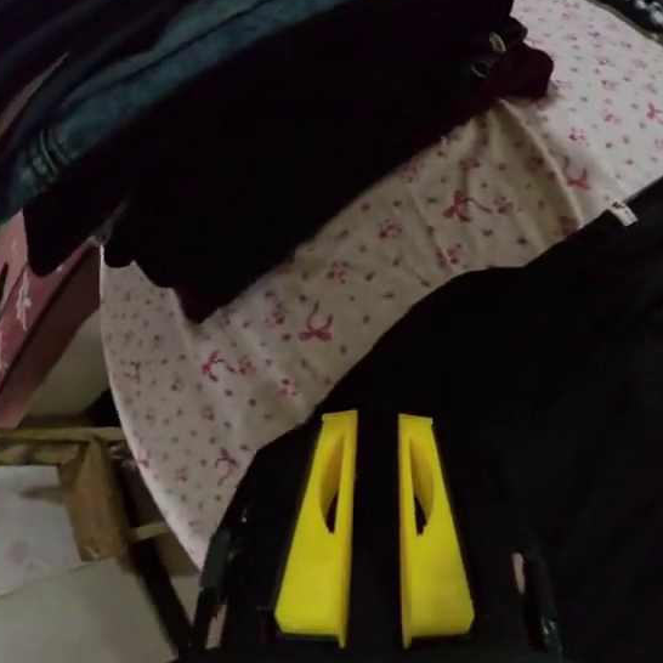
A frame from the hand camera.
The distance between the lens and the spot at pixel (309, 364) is 272 mm.
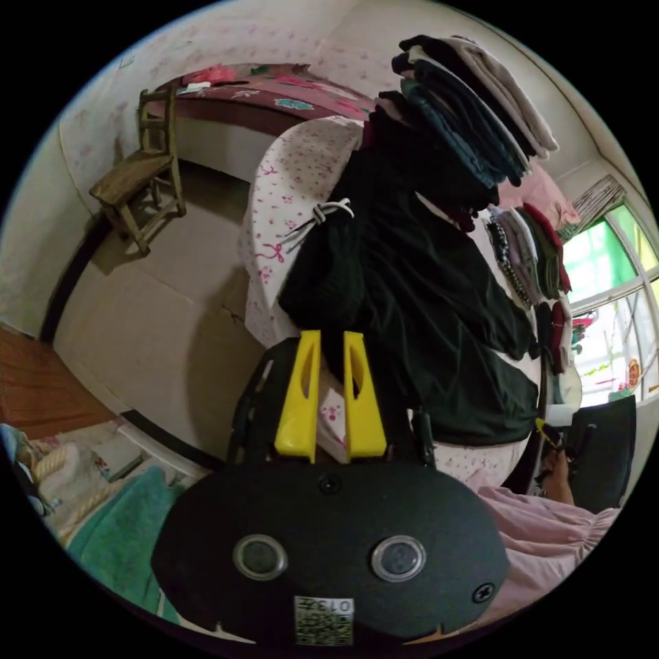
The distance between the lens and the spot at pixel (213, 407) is 844 mm.
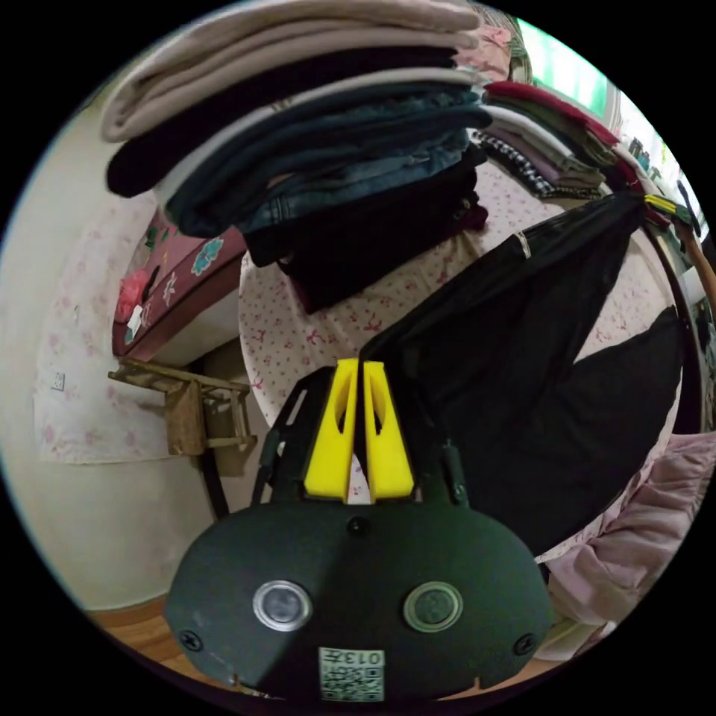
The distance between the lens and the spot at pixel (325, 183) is 181 mm.
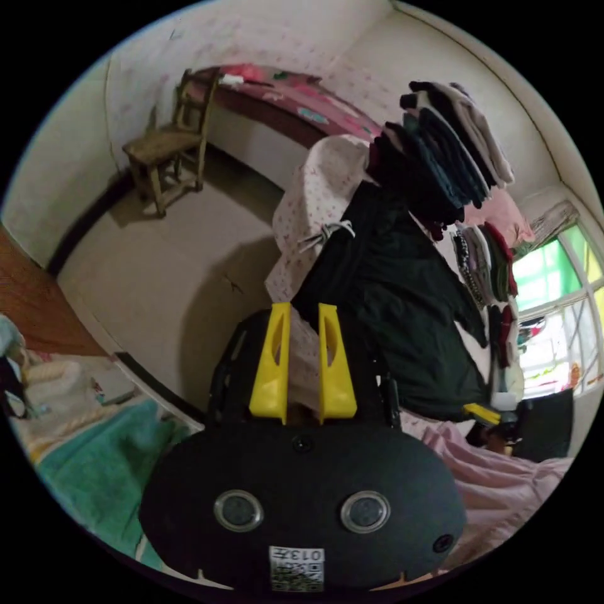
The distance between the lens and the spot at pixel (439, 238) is 549 mm.
